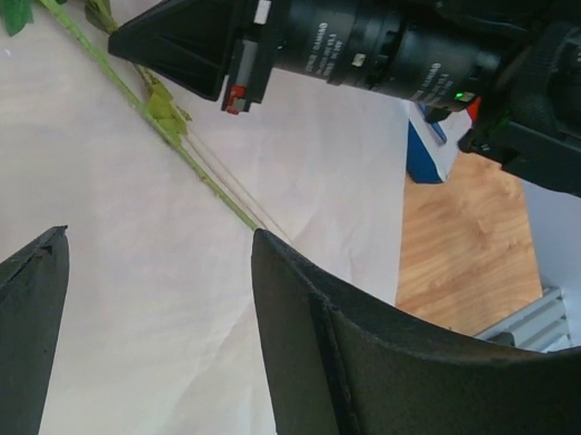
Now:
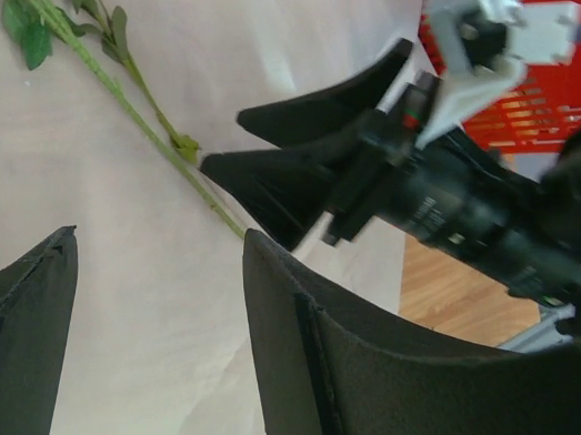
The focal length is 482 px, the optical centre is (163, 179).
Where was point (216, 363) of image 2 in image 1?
[212, 337]
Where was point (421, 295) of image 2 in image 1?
[422, 270]
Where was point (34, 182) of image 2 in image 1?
[18, 153]
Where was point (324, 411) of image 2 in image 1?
on the gripper
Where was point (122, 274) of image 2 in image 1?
[112, 247]
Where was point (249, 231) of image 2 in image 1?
moved
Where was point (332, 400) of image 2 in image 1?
on the gripper
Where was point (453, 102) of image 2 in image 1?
moved
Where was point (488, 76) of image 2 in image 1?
moved
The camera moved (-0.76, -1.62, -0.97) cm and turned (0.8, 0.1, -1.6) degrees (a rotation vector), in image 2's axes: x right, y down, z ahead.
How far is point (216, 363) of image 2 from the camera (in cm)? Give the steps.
Match in image 1: (212, 337)
Lens distortion: small
Corrected for the turn = (212, 337) rotated by (-0.8, -0.1, 1.6) degrees = (207, 346)
Parallax in y = 346 - 363 = -17 px
Pixels from centre = 346 - 179 = 167 px
Depth = (focal length * move down - pixels from centre * move ahead) / parallax = (482 * (-1.62) - 167 * (-0.97)) / (-17) = (-780.84 - (-161.99)) / (-17) = -618.85 / (-17) = 36.4 cm
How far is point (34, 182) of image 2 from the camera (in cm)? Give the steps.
Match in image 1: (18, 153)
Lens distortion: small
Corrected for the turn = (18, 153) rotated by (-0.8, -0.1, 1.6) degrees = (18, 156)
Parallax in y = 156 - 182 = -26 px
Pixels from centre = 156 - 179 = -23 px
Depth = (focal length * move down - pixels from centre * move ahead) / parallax = (482 * (-1.62) - (-23) * (-0.97)) / (-26) = (-780.84 - 22.31) / (-26) = -803.15 / (-26) = 30.9 cm
